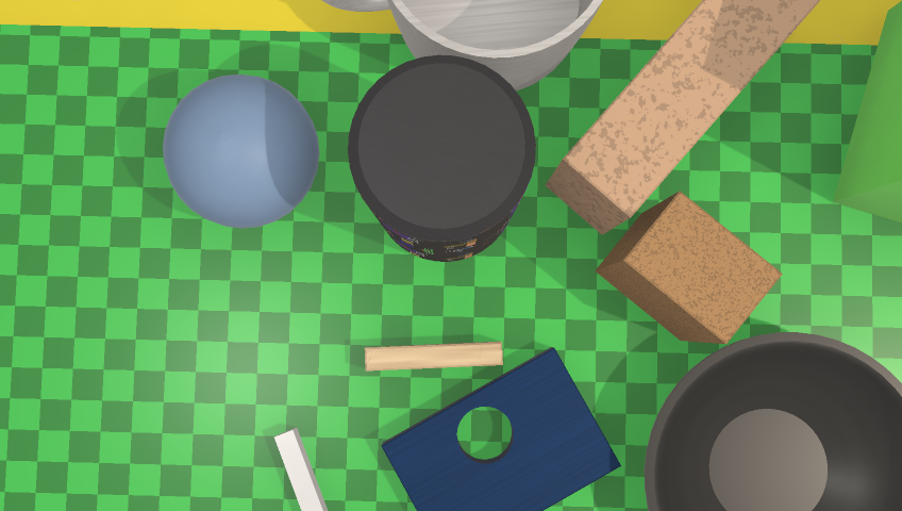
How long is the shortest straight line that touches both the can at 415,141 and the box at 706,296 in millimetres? 46 millimetres
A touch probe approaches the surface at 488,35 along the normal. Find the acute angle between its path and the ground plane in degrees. 90 degrees
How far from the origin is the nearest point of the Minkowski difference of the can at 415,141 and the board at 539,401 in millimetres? 54 millimetres
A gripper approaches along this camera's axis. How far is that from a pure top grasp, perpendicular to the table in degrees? 4 degrees
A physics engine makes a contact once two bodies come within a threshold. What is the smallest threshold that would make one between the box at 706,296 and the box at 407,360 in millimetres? 55 millimetres
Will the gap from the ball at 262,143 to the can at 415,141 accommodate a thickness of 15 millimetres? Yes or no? Yes
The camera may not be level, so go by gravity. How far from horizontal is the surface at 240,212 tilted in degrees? 61 degrees
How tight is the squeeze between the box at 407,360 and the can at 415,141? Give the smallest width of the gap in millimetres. 38 millimetres
